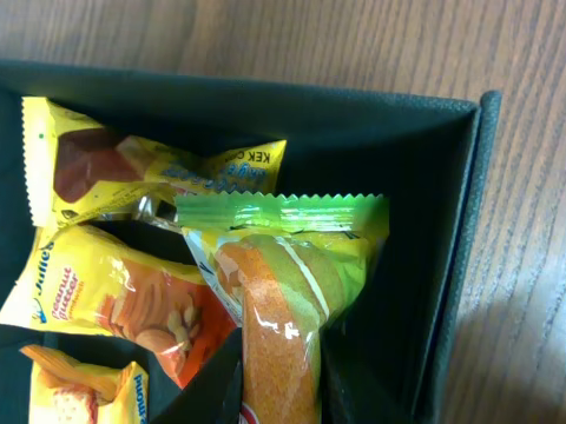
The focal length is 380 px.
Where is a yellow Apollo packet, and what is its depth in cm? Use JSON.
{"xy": [84, 393], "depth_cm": 16.2}
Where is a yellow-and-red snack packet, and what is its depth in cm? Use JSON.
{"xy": [97, 287], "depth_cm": 15.0}
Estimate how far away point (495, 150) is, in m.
0.140
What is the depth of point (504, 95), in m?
0.139
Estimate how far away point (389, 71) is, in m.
0.152
